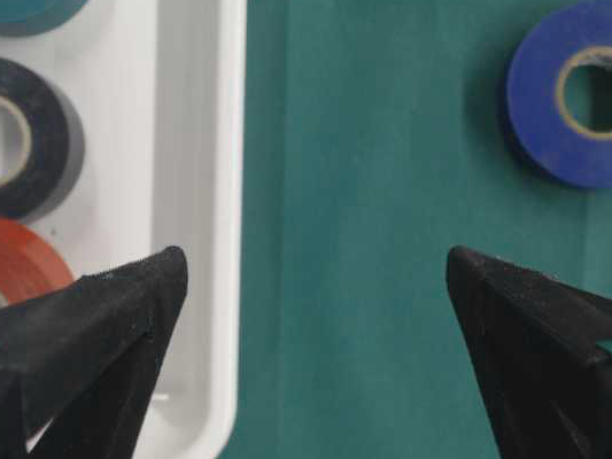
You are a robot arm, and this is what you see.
> Checking: how far is the point at 157,386 from the point at 271,328?
(A) 2 inches
(B) 1 inch
A
> whats closer to the camera the point at 223,247 or the point at 53,362
(A) the point at 53,362
(B) the point at 223,247
A
> Estimate the distance from the camera to the point at 157,386.
(A) 6 inches
(B) 12 inches
B
> Distance from camera to the point at 271,328: does it exceed 22 inches?
(A) Yes
(B) No
B
> distance from camera to the point at 502,310?
(A) 3 inches
(B) 5 inches
B
> What is the distance between the camera and the point at 306,29?
(A) 12 inches
(B) 18 inches
A
> How far away does the point at 78,218 sit from the point where this was shot?
(A) 54 inches
(B) 20 inches
(C) 12 inches
(D) 33 inches
C
> Please estimate how far the point at 53,362 lies from the point at 306,29.
(A) 5 inches
(B) 9 inches
B
